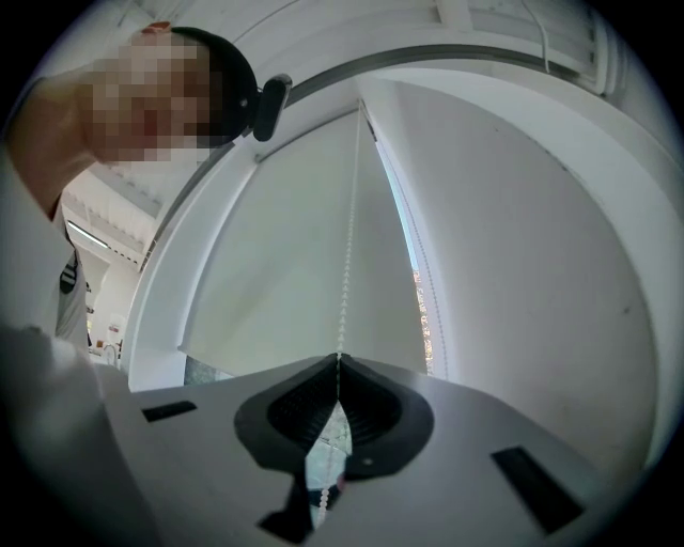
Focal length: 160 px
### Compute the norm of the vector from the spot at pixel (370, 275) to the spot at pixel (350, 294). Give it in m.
Going straight from the spot at pixel (370, 275) to the spot at pixel (350, 294) covers 0.044 m.

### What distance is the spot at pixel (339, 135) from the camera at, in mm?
The distance from the camera to the spot at pixel (339, 135) is 559 mm.

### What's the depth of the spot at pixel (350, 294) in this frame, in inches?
The estimated depth of the spot at pixel (350, 294) from the camera is 9.9 in.

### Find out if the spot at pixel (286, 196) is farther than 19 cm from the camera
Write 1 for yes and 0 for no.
1

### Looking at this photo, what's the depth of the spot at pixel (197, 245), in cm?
Relative to the camera, the spot at pixel (197, 245) sits at a depth of 53.8 cm.

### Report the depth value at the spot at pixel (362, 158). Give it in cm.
In this image, the depth of the spot at pixel (362, 158) is roughly 40.3 cm.

